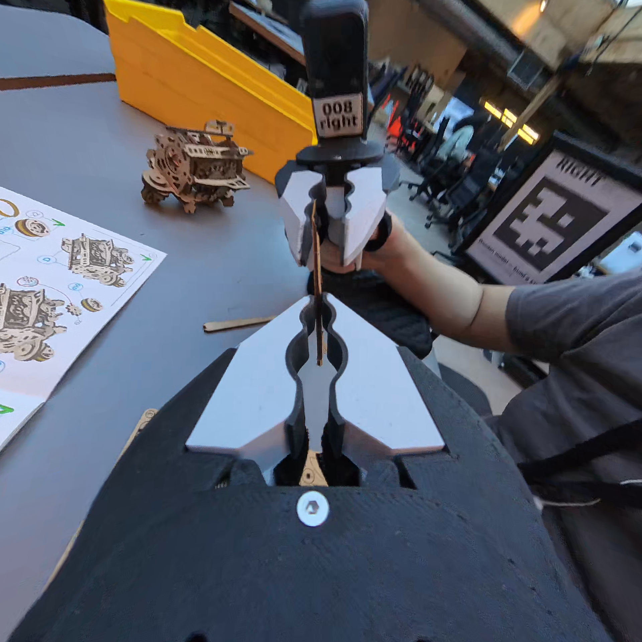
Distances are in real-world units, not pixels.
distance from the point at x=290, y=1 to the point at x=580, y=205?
6.531 m
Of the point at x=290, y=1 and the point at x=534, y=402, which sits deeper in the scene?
The point at x=290, y=1
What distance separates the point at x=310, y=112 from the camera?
0.540 m
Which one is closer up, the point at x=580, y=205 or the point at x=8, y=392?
The point at x=8, y=392
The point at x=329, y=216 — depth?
0.223 m
